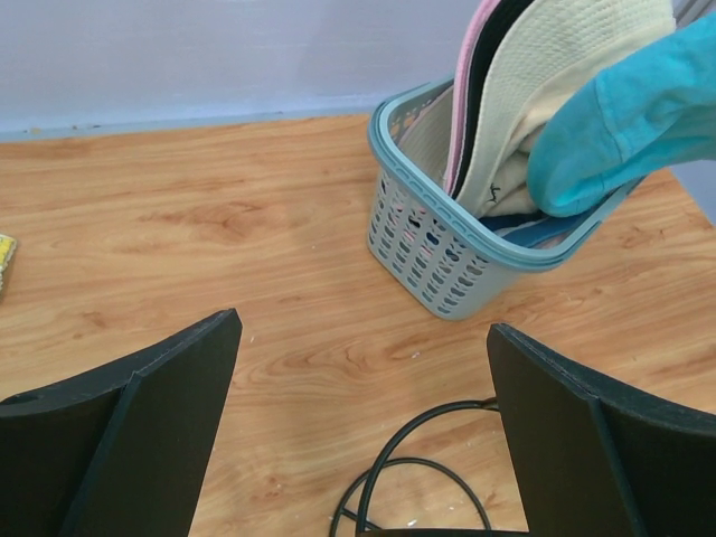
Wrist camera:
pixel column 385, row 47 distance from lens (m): 0.572
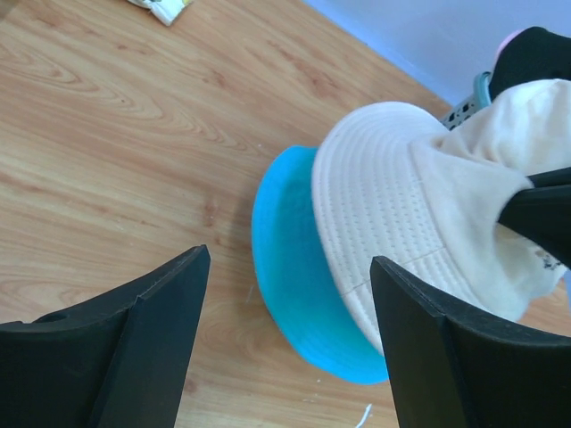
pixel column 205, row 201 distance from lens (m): 0.380
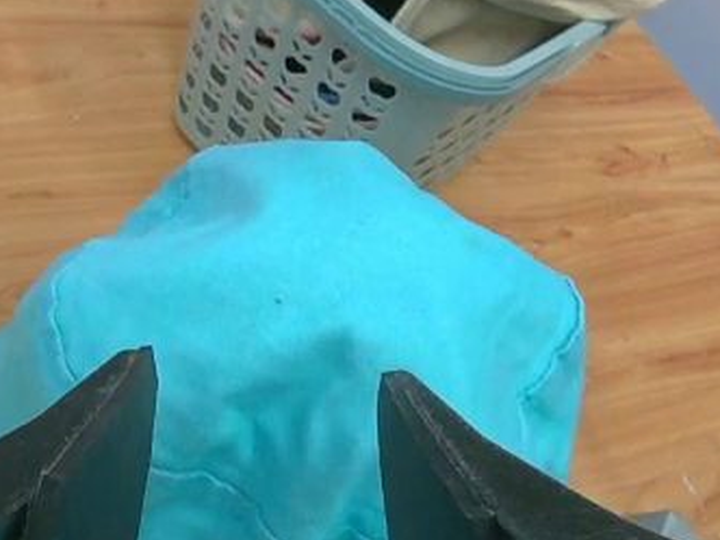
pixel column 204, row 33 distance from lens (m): 0.460
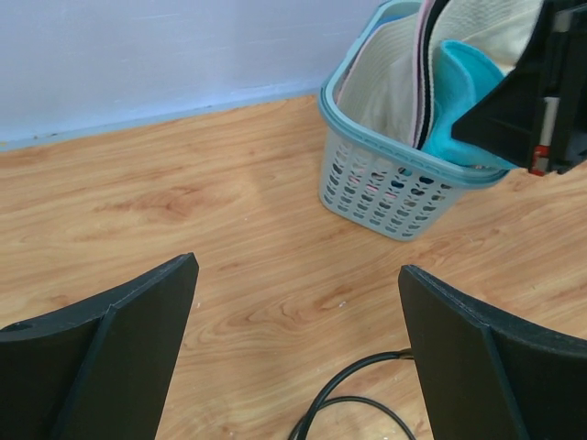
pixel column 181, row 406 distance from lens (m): 0.348
